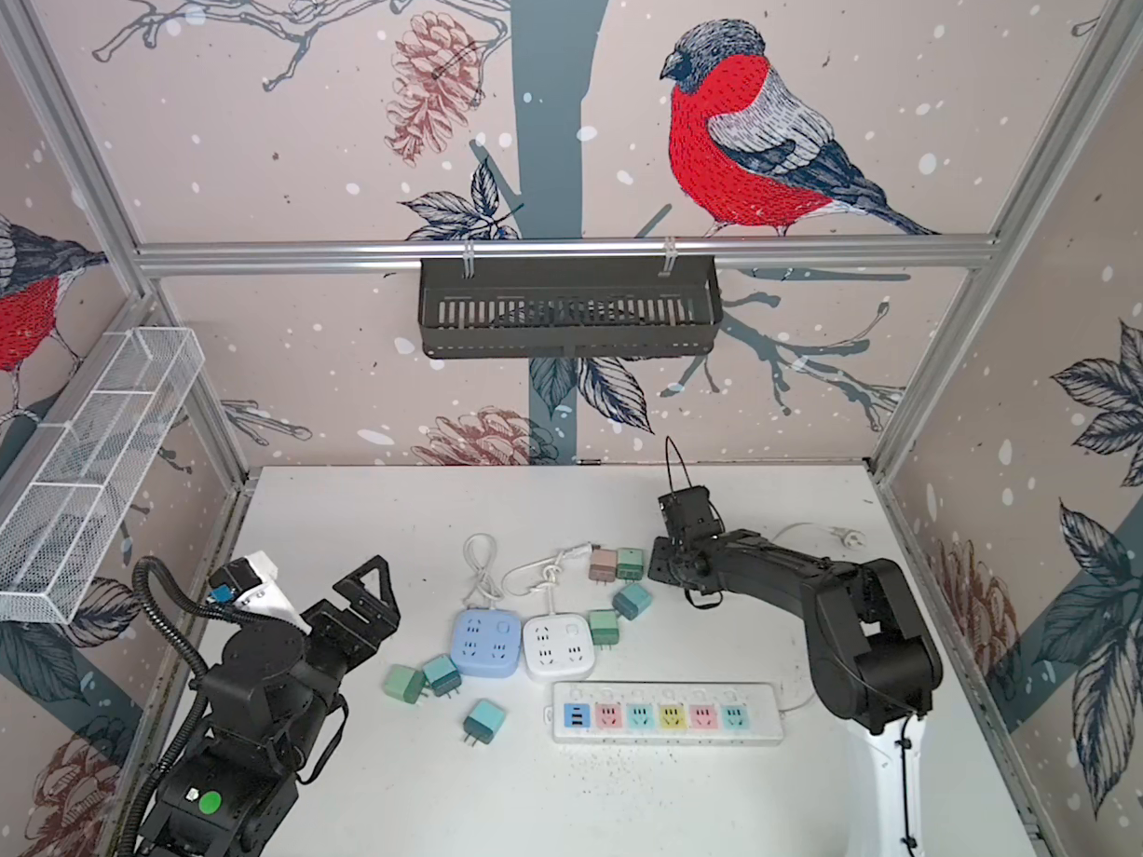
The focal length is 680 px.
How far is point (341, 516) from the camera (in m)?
1.16
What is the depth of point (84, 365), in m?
0.86
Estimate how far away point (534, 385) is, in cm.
115.0
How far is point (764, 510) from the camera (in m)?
1.20
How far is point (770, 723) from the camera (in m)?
0.90
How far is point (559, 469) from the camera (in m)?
1.28
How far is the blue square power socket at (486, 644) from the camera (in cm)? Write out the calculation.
Edge pixels: (450, 644), (522, 644)
True size ≈ 10.3 cm
Size in pixels = 522 − 450 = 72 px
Distance = focal length × true size ÷ size in pixels = 680 × 10.3 ÷ 72 = 97.3 cm
